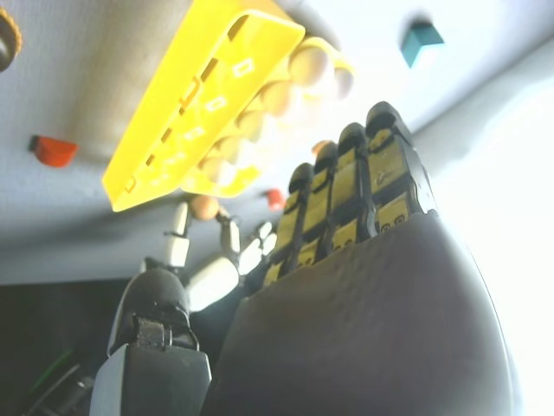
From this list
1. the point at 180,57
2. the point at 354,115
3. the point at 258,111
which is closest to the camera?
the point at 180,57

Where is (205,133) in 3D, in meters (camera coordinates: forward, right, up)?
(0.284, -0.088, 0.084)

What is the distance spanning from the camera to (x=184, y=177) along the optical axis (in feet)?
1.084

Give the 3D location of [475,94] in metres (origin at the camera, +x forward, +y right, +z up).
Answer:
(0.479, 0.313, 0.209)

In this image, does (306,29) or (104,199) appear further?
(104,199)

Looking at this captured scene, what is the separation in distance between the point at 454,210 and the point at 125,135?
0.558 m

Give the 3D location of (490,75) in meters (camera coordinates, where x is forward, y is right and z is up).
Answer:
(0.445, 0.317, 0.225)

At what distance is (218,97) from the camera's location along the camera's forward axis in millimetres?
252

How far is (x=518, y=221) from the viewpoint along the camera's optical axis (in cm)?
49.0

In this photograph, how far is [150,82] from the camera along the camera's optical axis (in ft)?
0.753

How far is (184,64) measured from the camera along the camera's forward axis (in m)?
0.187

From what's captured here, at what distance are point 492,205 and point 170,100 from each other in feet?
1.824

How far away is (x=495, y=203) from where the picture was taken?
51.2 cm

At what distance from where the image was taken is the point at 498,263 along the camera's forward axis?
506mm

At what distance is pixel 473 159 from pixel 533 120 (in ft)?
0.345

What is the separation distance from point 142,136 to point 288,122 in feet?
0.425

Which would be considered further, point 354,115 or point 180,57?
point 354,115

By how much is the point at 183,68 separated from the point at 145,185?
154mm

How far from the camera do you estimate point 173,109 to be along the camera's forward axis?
206mm

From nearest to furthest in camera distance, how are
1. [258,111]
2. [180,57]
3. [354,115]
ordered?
[180,57]
[258,111]
[354,115]

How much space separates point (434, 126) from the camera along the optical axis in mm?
538

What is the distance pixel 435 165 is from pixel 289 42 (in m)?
0.459
